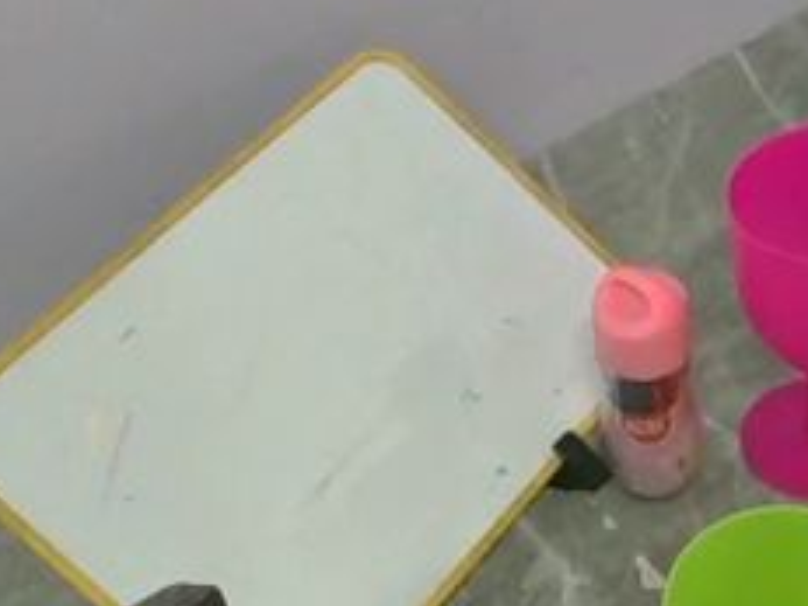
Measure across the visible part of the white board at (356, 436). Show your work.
Physical size ≈ 20.9 cm
Edge pixels: (146, 236), (481, 555)
Size in pixels = √((481 − 146)² + (555 − 236)²) = 463 px
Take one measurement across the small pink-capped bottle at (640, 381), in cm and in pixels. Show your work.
Physical size ≈ 3.7 cm
Edge pixels: (606, 385), (689, 377)
Size in pixels = √((689 − 606)² + (385 − 377)²) = 83 px
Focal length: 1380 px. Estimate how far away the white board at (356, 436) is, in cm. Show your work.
Depth = focal length × physical size / size in pixels = 1380 × 20.9 / 463 = 62.3 cm
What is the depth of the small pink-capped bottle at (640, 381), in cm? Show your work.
Depth = focal length × physical size / size in pixels = 1380 × 3.7 / 83 = 61.5 cm
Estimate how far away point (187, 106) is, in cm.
68.1
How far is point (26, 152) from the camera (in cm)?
64.6
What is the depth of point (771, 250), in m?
0.54
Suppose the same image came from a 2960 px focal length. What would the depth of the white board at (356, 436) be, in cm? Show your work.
Depth = focal length × physical size / size in pixels = 2960 × 20.9 / 463 = 133.6 cm
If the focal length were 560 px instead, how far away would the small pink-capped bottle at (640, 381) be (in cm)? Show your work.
Depth = focal length × physical size / size in pixels = 560 × 3.7 / 83 = 25.0 cm
